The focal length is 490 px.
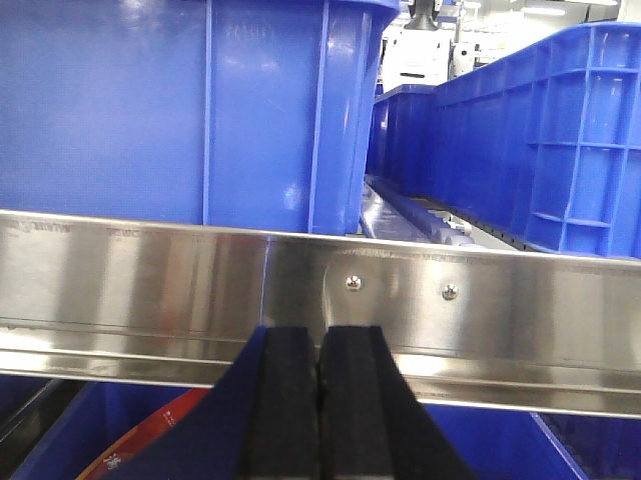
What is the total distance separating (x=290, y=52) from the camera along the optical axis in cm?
28.9

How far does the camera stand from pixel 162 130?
0.980 ft

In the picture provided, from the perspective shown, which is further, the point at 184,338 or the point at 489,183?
the point at 489,183

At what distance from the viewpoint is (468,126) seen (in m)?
0.545

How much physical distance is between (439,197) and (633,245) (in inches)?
12.49

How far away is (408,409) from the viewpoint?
0.083m

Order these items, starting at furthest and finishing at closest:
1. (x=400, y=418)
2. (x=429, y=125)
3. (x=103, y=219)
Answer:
(x=429, y=125)
(x=103, y=219)
(x=400, y=418)

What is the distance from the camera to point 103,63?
0.949ft

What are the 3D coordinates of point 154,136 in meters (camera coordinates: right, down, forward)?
(-0.094, -0.049, 0.299)

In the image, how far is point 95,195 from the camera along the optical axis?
30.3 cm

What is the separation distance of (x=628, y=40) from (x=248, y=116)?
241 mm

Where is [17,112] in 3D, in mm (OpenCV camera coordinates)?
(-175, -63, 298)

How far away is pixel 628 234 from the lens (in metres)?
0.335

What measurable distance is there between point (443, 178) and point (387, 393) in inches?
22.37

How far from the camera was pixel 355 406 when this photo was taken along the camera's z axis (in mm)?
82

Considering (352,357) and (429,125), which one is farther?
(429,125)

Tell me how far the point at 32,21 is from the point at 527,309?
33.3 cm

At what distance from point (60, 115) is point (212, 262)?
0.415 ft

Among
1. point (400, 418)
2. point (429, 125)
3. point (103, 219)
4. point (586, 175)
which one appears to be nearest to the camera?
point (400, 418)

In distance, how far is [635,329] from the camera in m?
0.291

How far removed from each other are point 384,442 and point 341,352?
1.05 inches

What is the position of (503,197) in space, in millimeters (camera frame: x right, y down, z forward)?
(170, -17, 435)

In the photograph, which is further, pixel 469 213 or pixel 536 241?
pixel 469 213
